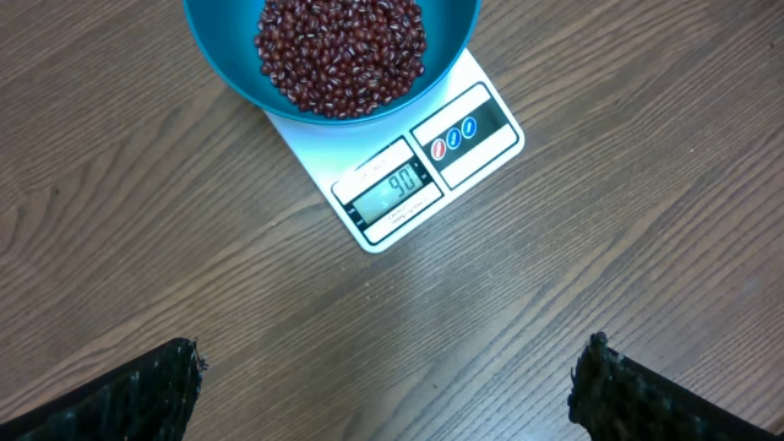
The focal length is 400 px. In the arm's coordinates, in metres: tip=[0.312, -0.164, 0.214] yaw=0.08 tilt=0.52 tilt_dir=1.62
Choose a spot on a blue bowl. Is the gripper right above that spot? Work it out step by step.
Blue bowl: at (222, 18)
Spot straight below the gripper: (386, 281)
Offset right in the picture ≈ -0.106 m
Offset up in the picture ≈ 0.169 m
Picture right, in the arm's axes = (cos(yaw), sin(yaw)) = (cos(0.08), sin(0.08)) = (0.997, 0.080)
Picture up, in the arm's axes = (-sin(yaw), cos(yaw)) = (-0.080, 0.997)
Move = offset right × picture right + offset up × picture up = -0.106 × (0.997, 0.080) + 0.169 × (-0.080, 0.997) = (-0.119, 0.160) m
New position = tip + move = (0.312, -0.164) + (-0.119, 0.160) = (0.193, -0.004) m
Length of the move = √((-0.119)² + 0.160²) = 0.199 m
Lined up (within 0.02 m)? 0.199 ≥ 0.02, so no
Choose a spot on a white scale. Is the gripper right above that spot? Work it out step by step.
White scale: at (393, 165)
Spot straight below the gripper: (386, 281)
Offset right in the picture ≈ 0.004 m
Offset up in the picture ≈ 0.088 m
Picture right, in the arm's axes = (cos(yaw), sin(yaw)) = (cos(0.08), sin(0.08)) = (0.997, 0.080)
Picture up, in the arm's axes = (-sin(yaw), cos(yaw)) = (-0.080, 0.997)
Move = offset right × picture right + offset up × picture up = 0.004 × (0.997, 0.080) + 0.088 × (-0.080, 0.997) = (-0.003, 0.088) m
New position = tip + move = (0.312, -0.164) + (-0.003, 0.088) = (0.309, -0.076) m
Length of the move = √((-0.003)² + 0.088²) = 0.088 m
Lined up (within 0.02 m)? 0.088 ≥ 0.02, so no
